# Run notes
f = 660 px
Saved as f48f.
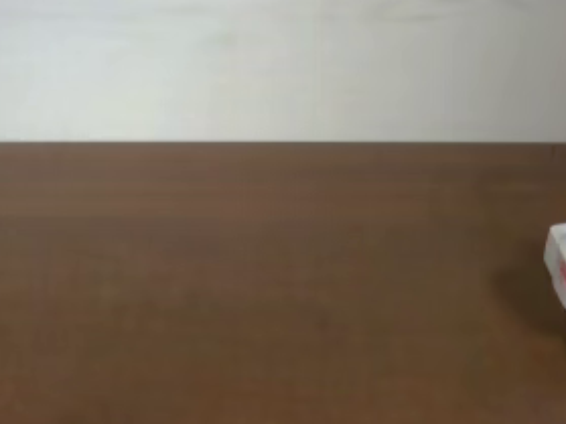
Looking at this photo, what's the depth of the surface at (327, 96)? About 24.0 inches.
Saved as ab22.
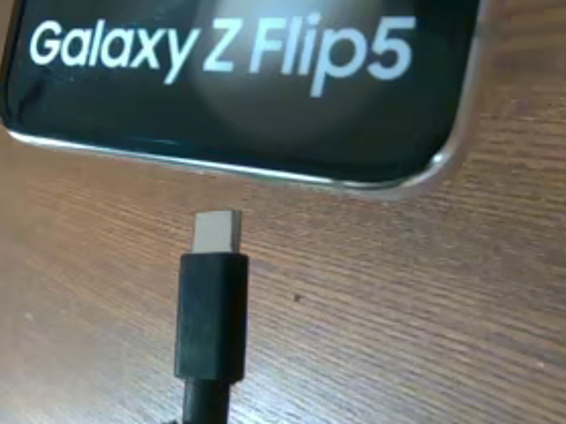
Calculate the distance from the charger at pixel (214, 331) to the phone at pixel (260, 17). About 1.8 inches.
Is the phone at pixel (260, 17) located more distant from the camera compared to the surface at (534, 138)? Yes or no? No.
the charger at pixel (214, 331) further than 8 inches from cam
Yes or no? No.
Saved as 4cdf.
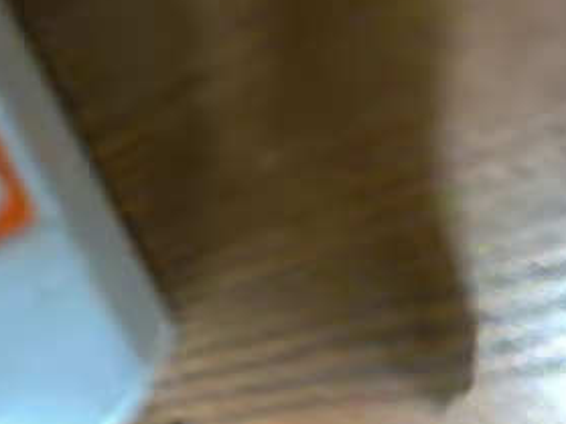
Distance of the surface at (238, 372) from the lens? About 4.4 inches.
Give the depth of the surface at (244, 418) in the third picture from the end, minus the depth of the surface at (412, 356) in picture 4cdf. 8.6 inches.
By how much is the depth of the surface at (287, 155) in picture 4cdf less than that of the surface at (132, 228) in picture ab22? 7.5 inches.
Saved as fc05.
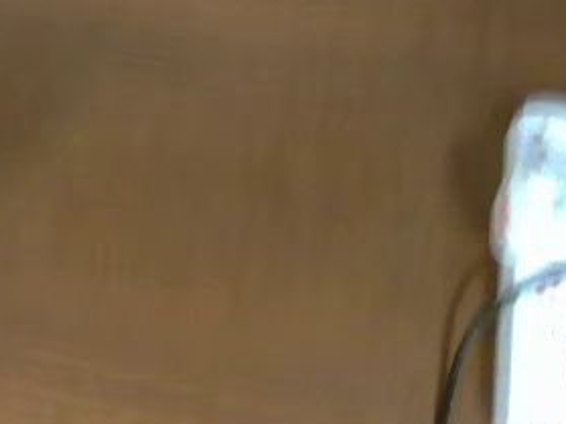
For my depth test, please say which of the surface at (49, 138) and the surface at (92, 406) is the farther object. The surface at (49, 138).
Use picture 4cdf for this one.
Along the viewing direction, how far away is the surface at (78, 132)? About 3.9 inches.
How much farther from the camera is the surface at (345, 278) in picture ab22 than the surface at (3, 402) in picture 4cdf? 4.6 inches.
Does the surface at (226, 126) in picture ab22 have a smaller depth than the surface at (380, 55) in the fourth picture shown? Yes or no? Yes.
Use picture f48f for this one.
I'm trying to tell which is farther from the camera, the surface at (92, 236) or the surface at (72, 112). The surface at (72, 112).
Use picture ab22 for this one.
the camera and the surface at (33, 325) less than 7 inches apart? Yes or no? No.
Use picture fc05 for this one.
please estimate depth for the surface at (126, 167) About 16.5 inches.
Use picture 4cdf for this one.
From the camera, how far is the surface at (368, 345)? About 4.3 inches.
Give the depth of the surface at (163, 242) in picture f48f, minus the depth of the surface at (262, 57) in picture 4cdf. 15.0 inches.
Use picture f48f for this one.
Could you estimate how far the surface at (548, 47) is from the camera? About 22.9 inches.
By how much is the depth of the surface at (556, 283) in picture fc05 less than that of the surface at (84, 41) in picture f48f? 8.1 inches.
